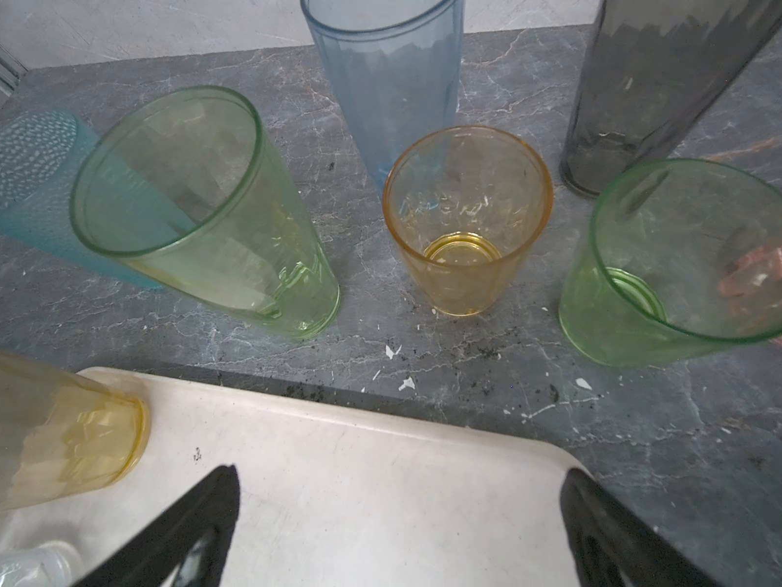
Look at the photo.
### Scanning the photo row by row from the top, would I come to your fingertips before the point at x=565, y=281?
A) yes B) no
B

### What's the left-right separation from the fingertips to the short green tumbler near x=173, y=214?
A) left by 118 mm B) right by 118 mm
A

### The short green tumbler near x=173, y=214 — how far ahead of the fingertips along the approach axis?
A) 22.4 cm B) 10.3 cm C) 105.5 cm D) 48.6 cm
B

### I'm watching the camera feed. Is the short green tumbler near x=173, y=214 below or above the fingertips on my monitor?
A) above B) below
A

